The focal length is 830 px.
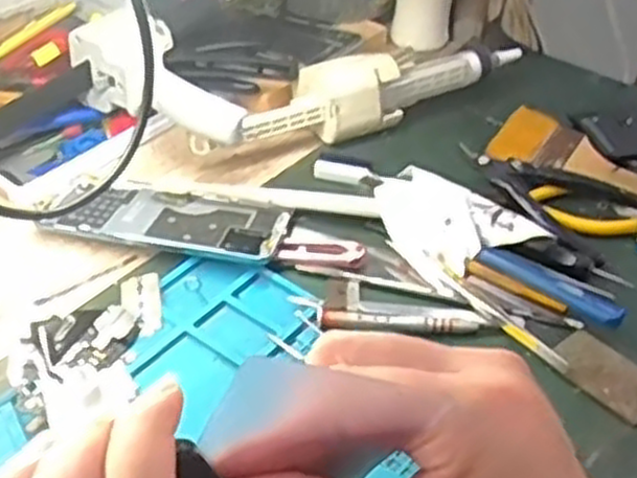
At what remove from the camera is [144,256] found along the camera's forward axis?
0.527 metres

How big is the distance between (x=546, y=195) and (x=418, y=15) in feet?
0.764

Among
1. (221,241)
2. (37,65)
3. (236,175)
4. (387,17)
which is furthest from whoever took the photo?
(387,17)

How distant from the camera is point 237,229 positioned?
1.759 ft

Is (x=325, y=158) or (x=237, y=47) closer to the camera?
(x=325, y=158)

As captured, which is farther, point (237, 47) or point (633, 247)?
point (237, 47)

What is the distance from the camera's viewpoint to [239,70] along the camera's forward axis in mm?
631

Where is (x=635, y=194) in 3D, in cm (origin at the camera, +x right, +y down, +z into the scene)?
(21.4, -3.0, 58.0)

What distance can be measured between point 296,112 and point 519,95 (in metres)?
0.189

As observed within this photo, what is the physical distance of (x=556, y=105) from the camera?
0.675 metres

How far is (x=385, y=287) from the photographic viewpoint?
1.678ft

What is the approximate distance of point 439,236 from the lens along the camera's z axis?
531 millimetres

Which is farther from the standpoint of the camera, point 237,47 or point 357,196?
point 237,47

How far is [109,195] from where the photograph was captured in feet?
1.851

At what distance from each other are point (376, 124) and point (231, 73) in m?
0.116

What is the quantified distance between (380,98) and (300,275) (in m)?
0.169

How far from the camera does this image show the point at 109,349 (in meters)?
0.451

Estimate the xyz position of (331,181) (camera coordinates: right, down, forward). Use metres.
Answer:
(0.008, -0.040, 0.583)

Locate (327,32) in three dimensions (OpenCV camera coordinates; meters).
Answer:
(0.007, -0.176, 0.727)

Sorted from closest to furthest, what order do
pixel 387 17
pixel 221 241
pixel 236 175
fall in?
1. pixel 221 241
2. pixel 236 175
3. pixel 387 17

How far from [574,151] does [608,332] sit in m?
0.175

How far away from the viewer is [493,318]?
49.0 centimetres

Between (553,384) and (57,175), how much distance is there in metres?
0.354
